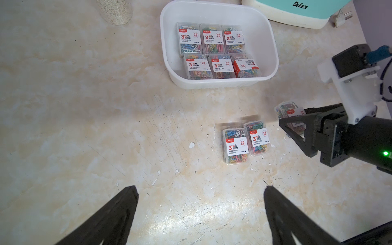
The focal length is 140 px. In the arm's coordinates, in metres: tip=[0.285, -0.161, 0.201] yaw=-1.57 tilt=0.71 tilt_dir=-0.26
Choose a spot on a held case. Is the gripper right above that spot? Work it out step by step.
Held case: pixel (286, 110)
Where the gripper would land: (177, 166)
Offset right in the image ≈ 0.206 m
Offset up in the image ≈ 0.100 m
Image right, in the arm's axes = (cos(yaw), sin(yaw)) = (cos(-1.57), sin(-1.57)) = (0.001, -1.000)
Image up, in the arm's axes = (-sin(yaw), cos(yaw)) = (1.000, 0.001)
Move = offset right * image right + offset up * image up = 0.206 * (0.001, -1.000) + 0.100 * (1.000, 0.001) = (0.100, -0.206) m
Target = tip + move = (0.285, -0.161) + (0.100, -0.206) = (0.385, -0.367) m
Distance to move = sqrt(0.100^2 + (-0.206)^2) = 0.229 m
Lined up (within 0.02 m)? 0.229 >= 0.02, so no
